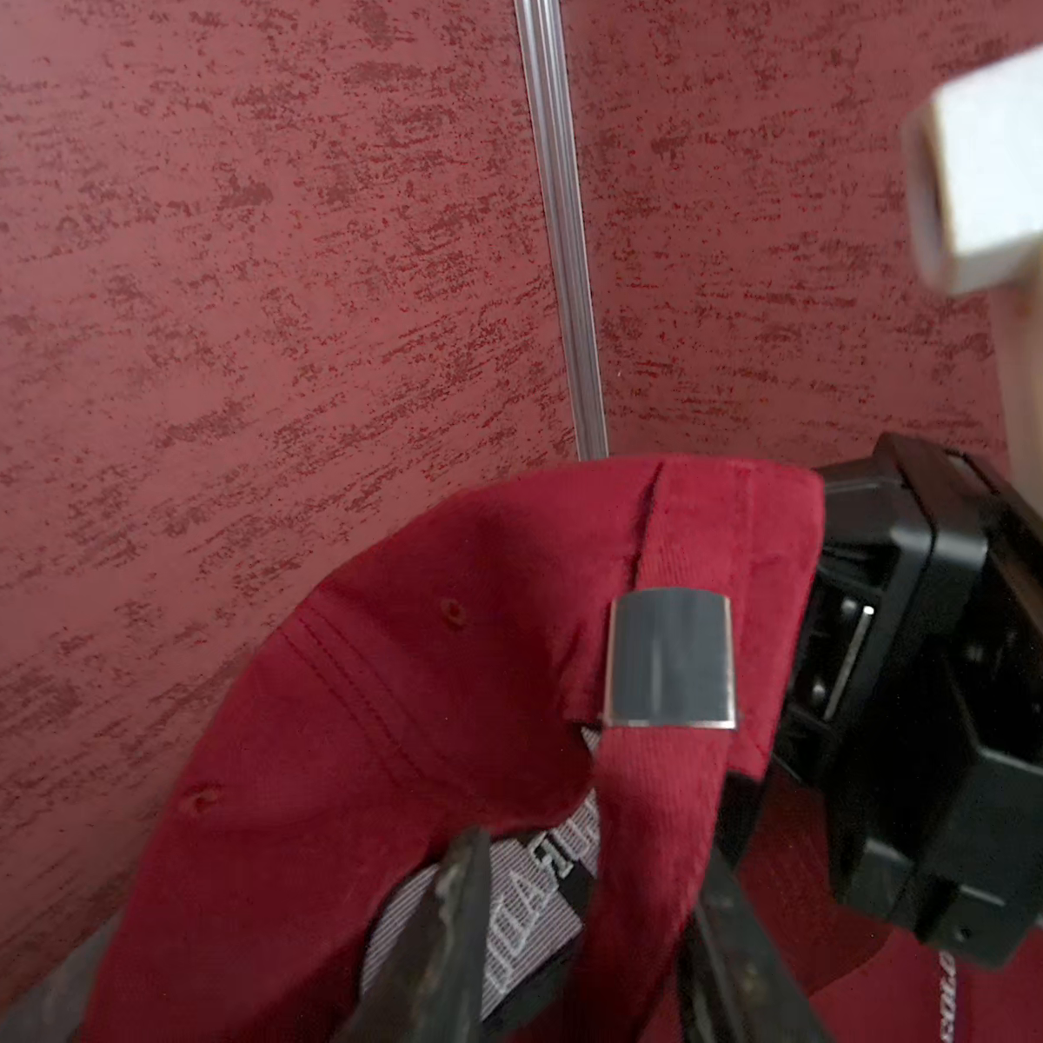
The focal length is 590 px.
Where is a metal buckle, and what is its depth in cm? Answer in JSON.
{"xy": [671, 662], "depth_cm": 8.1}
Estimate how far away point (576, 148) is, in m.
0.68
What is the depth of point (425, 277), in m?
0.59
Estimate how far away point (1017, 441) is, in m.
0.12
